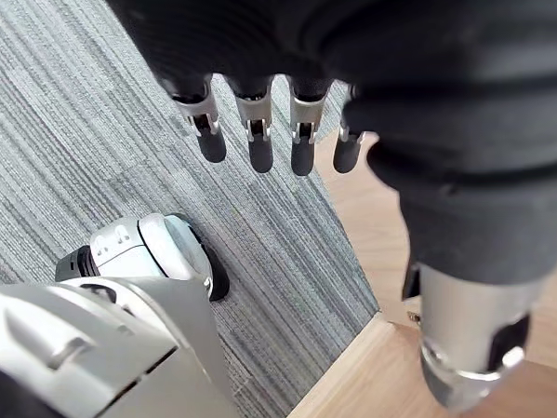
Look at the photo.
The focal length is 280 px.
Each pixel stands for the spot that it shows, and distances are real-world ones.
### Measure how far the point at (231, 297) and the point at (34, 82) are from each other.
19.9 inches

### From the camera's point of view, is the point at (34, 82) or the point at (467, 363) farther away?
the point at (34, 82)

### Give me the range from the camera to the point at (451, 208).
1.9 inches

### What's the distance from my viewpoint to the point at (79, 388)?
3.5 inches

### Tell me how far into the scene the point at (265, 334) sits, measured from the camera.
22.6 inches

